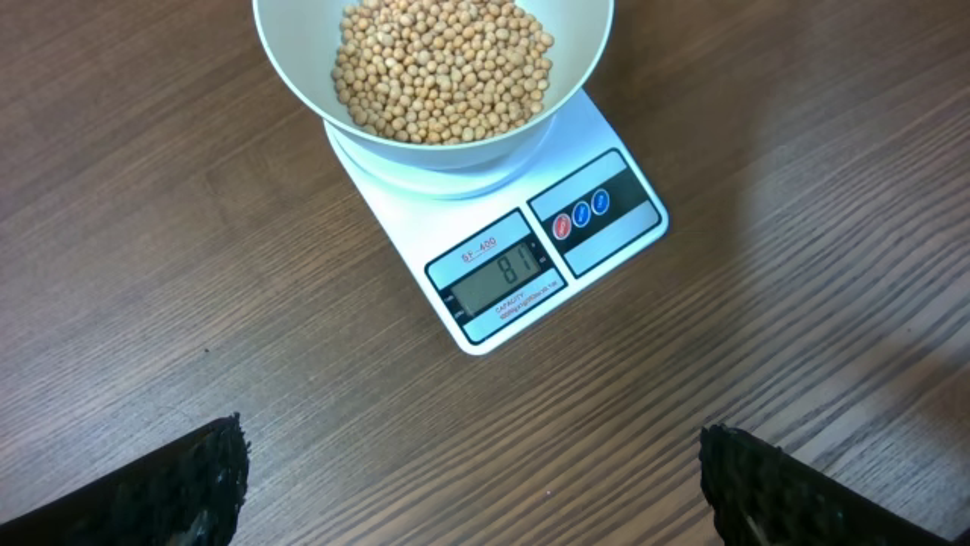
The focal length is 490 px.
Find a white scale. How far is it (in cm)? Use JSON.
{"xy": [556, 213], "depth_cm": 29.5}
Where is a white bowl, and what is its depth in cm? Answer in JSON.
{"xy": [297, 23], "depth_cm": 24.3}
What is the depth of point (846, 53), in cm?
34.9
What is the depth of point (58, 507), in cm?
6.1
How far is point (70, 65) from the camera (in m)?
0.320
